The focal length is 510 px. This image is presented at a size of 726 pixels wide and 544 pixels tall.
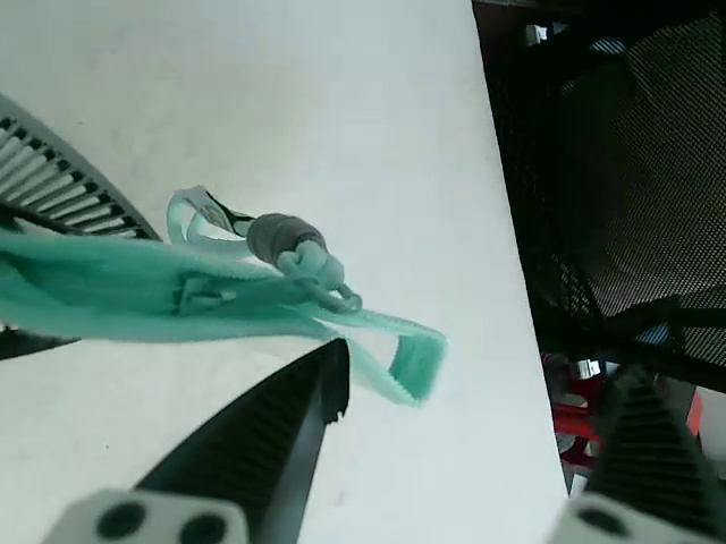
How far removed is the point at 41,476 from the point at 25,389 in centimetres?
4.7

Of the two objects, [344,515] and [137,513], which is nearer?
[137,513]

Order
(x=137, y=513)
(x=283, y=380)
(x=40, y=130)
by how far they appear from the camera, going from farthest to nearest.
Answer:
1. (x=40, y=130)
2. (x=283, y=380)
3. (x=137, y=513)

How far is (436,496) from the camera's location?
434mm

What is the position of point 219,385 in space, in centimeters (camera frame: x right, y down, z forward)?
(-9.7, 7.2, 32.7)

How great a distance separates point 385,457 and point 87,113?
31.1 centimetres

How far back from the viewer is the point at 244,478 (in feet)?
0.285

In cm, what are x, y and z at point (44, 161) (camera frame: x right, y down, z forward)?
(-17.5, -5.9, 27.4)

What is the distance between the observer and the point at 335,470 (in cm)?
37.6

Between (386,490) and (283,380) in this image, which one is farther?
(386,490)

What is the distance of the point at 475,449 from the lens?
463 millimetres

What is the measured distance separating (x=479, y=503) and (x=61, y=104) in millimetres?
443

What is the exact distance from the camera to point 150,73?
0.307 m

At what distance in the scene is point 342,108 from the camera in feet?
1.263

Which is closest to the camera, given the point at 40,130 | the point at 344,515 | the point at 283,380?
the point at 283,380

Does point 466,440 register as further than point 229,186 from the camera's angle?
Yes

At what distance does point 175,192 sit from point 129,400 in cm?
12.6

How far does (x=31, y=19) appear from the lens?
0.272m

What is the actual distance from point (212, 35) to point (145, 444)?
10.10 inches

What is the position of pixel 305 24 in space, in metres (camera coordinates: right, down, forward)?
(-0.047, -0.178, 0.369)

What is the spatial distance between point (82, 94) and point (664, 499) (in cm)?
32.1

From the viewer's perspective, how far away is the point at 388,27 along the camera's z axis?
413 mm

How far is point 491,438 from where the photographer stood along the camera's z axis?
476 mm
